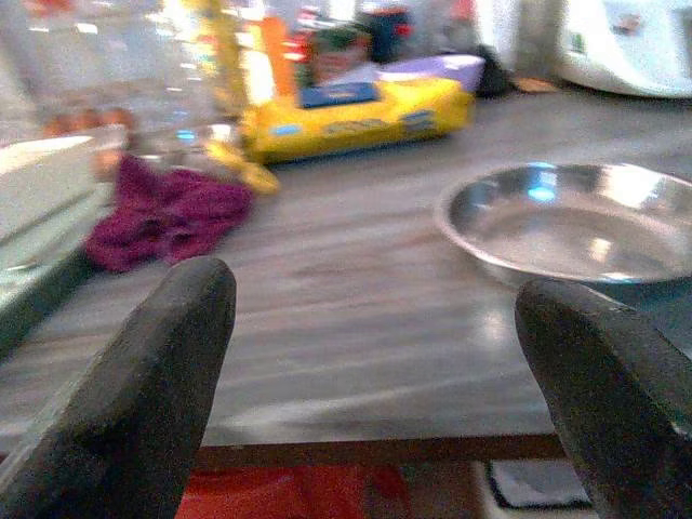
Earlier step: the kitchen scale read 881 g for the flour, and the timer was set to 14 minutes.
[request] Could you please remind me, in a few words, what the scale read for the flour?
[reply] 881 g
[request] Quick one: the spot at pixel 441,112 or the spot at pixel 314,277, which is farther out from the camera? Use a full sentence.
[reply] Looking at the spot at pixel 314,277 and the spot at pixel 441,112, the one further back is the spot at pixel 441,112.
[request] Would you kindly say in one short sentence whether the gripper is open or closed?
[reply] The gripper is open.
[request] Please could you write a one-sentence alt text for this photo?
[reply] A blurry view between two dark gripper fingers of a kitchen-style counter with household items on it.
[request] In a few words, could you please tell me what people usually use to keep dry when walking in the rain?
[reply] An umbrella or raincoat
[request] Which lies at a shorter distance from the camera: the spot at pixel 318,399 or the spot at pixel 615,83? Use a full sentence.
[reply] Of the spot at pixel 615,83 and the spot at pixel 318,399, the one nearer the lens is the spot at pixel 318,399.
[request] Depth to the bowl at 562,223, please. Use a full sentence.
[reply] From the lens, the bowl at 562,223 is about 271 millimeters away.
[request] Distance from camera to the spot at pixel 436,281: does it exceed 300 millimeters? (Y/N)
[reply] N
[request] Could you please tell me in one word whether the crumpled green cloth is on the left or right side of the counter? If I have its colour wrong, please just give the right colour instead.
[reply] Purple.
